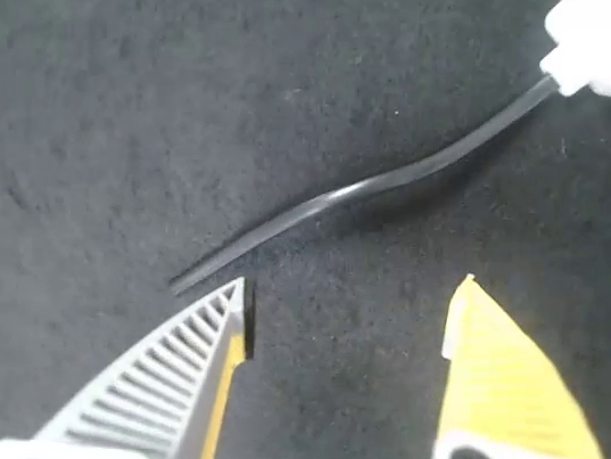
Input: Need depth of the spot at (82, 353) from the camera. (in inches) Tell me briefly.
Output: Approximately 6.6 inches.
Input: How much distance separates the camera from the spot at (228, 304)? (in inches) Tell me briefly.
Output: The camera is 4.5 inches from the spot at (228, 304).
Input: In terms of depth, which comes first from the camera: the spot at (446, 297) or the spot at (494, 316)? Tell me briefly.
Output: I'd say the spot at (494, 316).
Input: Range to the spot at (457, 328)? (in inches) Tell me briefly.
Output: Looks like 4.5 inches.
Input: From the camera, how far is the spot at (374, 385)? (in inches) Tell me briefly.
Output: Estimated at 6.5 inches.
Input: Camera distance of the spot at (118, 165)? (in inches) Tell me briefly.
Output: 6.0 inches or so.
